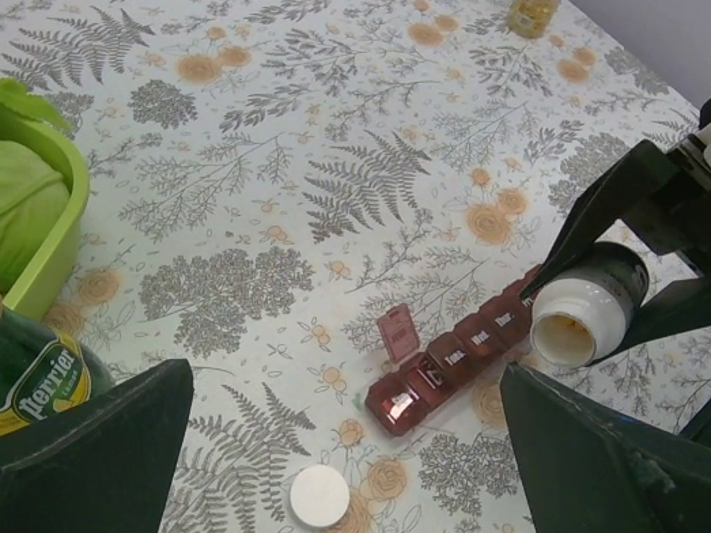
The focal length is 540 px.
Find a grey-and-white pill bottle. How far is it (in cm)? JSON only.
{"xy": [585, 309], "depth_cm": 27.5}
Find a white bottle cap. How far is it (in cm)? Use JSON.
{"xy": [318, 490], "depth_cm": 34.2}
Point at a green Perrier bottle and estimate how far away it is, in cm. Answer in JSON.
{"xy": [16, 370], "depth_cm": 21.6}
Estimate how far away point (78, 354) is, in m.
0.253
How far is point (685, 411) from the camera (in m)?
0.436
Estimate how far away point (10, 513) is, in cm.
7.2
